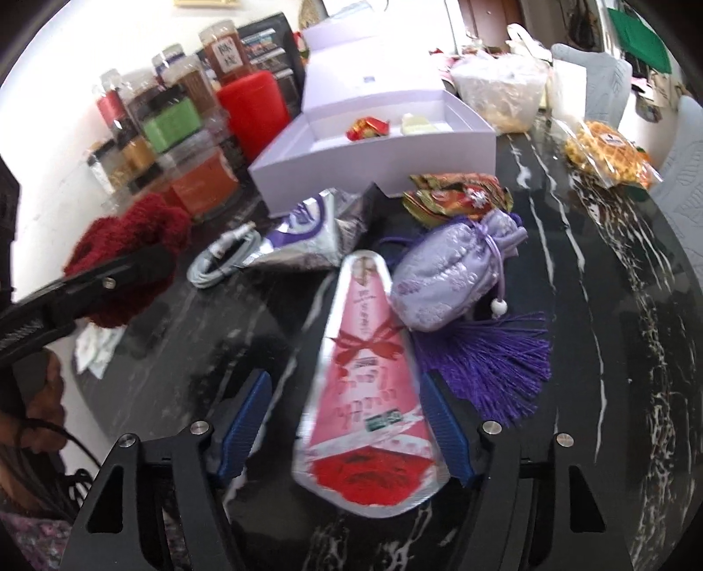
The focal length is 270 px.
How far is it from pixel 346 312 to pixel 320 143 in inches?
12.93

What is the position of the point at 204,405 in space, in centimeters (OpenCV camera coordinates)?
(-9.2, 6.9, 15.0)

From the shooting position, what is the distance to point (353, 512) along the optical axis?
0.313 ft

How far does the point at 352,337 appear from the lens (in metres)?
0.15

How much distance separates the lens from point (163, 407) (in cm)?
15.6

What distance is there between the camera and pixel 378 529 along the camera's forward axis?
8.8cm

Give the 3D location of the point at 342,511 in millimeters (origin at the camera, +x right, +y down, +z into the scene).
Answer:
(-2, 97, 97)

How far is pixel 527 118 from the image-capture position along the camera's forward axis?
24.8 cm

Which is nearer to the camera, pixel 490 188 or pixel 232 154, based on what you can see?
pixel 490 188

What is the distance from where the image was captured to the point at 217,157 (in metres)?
0.28

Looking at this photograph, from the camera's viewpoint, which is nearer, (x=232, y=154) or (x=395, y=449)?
(x=395, y=449)

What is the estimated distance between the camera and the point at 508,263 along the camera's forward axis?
15.5 cm

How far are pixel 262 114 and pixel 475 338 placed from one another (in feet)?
1.32

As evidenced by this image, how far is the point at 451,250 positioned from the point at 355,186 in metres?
0.14

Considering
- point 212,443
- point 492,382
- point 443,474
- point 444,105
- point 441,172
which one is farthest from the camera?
point 444,105

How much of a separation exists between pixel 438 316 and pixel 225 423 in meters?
0.09

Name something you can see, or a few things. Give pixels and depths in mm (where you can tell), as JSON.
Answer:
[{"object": "lilac drawstring sachet", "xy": [447, 276], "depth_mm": 114}, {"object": "white cable", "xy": [219, 259]}, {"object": "purple tassel", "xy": [488, 356], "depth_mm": 122}]

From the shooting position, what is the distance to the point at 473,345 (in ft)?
0.42
